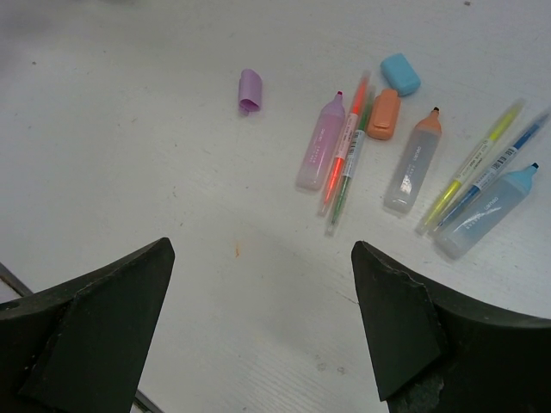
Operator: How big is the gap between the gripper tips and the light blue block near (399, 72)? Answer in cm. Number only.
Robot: 25
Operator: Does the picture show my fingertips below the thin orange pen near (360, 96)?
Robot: yes
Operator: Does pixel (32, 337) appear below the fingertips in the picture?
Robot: yes
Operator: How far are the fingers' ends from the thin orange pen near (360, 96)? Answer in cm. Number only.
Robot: 23
